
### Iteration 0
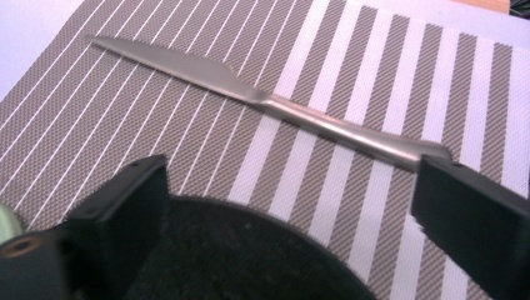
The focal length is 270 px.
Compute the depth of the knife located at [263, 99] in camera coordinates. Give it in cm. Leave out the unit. 15.9
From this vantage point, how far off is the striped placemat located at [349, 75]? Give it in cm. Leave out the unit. 17.0
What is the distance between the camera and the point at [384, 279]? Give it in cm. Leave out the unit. 13.0
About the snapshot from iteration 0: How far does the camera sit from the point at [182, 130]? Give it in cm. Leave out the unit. 15.7

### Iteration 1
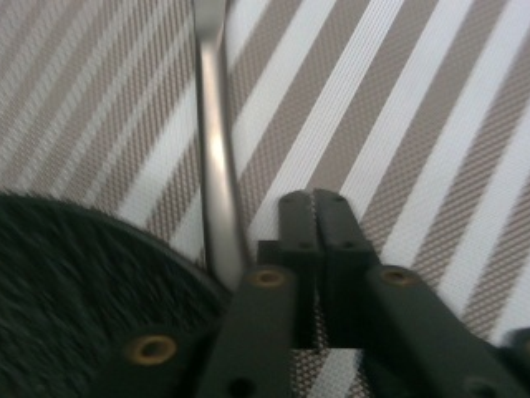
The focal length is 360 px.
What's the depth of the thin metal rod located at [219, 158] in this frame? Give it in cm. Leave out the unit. 12.9
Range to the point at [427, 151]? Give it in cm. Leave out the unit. 12.7

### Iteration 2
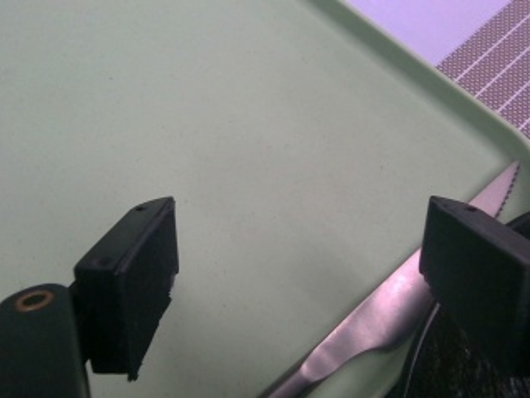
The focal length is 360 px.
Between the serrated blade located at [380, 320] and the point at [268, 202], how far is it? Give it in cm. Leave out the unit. 6.8

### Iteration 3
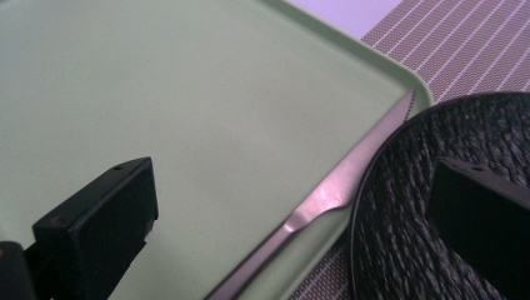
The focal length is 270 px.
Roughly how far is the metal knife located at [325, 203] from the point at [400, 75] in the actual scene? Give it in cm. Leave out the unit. 10.8
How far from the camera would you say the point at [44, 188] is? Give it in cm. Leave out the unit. 17.8
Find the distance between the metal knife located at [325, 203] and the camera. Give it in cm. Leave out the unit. 16.2
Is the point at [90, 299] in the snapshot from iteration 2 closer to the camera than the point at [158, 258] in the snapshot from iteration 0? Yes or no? yes
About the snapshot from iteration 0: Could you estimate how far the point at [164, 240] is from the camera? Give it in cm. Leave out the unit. 11.8
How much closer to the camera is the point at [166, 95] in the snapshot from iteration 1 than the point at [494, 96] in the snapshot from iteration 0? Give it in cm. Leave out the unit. 3.1
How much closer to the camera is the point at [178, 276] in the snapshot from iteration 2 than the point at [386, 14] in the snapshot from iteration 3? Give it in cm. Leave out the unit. 7.5
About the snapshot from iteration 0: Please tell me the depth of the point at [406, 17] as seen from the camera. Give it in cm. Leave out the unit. 18.7
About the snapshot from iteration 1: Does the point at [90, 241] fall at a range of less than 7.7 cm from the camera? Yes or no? no
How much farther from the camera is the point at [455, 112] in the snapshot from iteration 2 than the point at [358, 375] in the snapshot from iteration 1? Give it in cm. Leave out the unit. 4.9
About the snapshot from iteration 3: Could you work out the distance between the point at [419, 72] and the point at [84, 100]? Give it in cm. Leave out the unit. 25.6
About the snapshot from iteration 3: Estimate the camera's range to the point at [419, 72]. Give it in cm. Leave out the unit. 20.3
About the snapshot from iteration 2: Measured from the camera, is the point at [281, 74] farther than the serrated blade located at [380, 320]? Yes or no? yes
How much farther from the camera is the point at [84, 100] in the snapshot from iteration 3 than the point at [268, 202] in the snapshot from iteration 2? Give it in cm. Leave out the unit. 4.2
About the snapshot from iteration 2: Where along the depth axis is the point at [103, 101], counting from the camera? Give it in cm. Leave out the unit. 18.7
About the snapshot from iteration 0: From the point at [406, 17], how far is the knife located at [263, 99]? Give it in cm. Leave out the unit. 12.1
